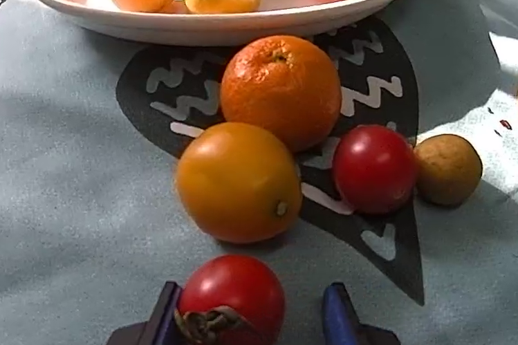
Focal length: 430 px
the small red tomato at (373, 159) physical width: 2.9 cm
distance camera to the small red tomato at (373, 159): 13.5 cm
